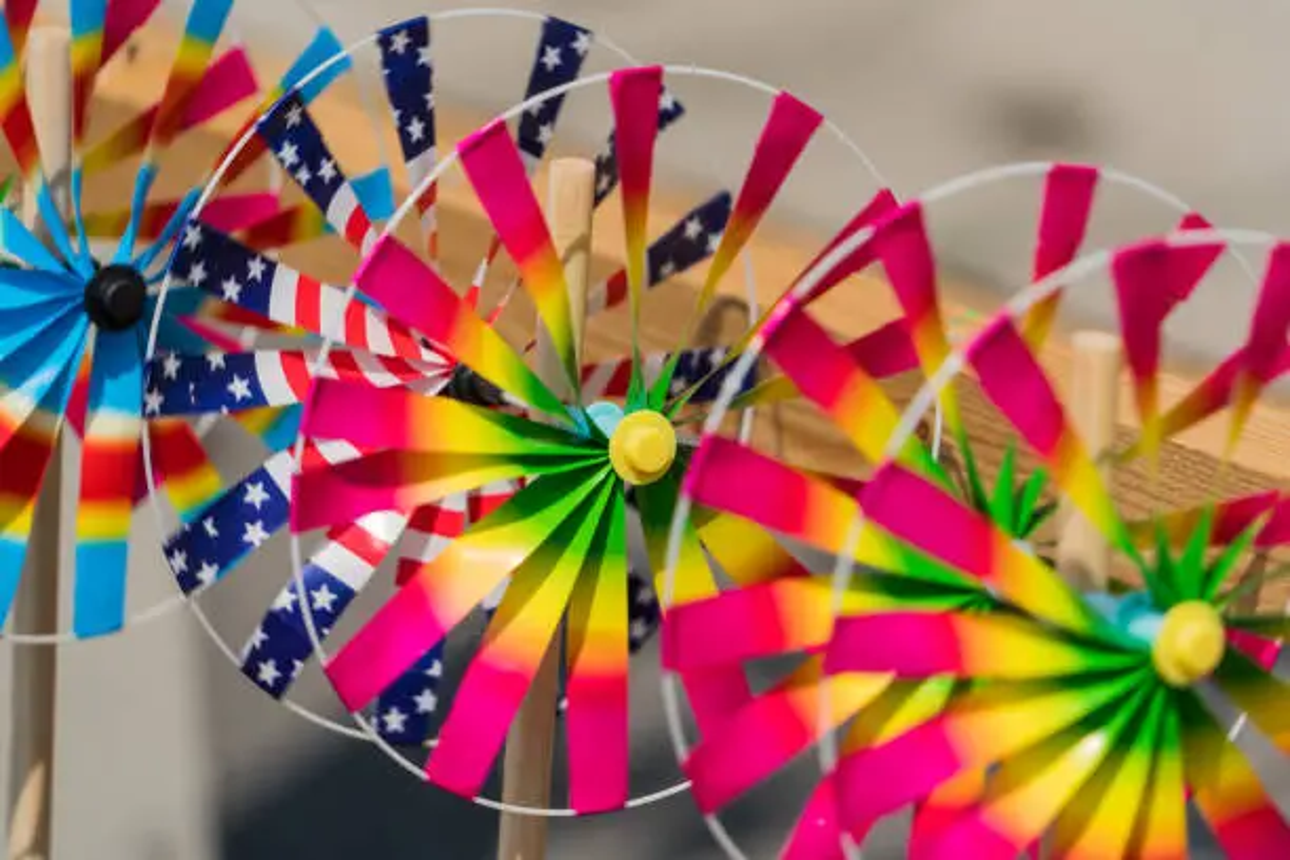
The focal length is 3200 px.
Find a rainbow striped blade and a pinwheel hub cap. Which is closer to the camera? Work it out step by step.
Rainbow striped blade: pixel (753, 199), depth ≈ 95.1 cm
Pinwheel hub cap: pixel (1189, 643), depth ≈ 81.2 cm
Compare the depths: 81.2 < 95.1
Closer: pinwheel hub cap
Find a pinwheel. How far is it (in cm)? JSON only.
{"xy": [369, 361], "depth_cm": 99.7}
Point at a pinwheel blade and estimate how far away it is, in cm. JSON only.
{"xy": [519, 633], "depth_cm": 93.8}
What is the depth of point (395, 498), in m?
0.921
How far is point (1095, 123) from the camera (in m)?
1.221
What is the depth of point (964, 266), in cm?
125.5
